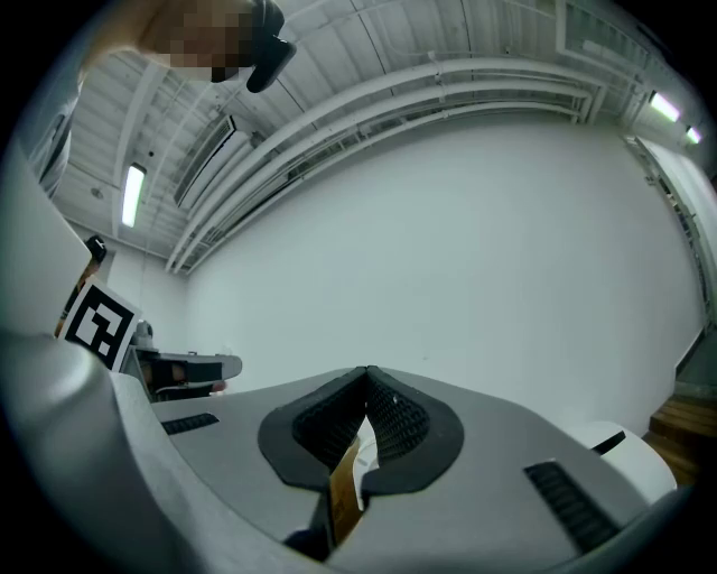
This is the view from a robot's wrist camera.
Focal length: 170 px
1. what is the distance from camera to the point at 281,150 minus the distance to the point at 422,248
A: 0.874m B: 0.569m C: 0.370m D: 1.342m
C
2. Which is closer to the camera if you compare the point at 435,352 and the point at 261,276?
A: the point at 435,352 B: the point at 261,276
A
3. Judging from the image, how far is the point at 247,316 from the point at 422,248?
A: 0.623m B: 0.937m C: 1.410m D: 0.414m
C
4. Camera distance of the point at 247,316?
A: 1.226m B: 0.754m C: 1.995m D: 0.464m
A
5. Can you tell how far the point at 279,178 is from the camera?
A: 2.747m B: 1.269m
B
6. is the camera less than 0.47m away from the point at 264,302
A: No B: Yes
A
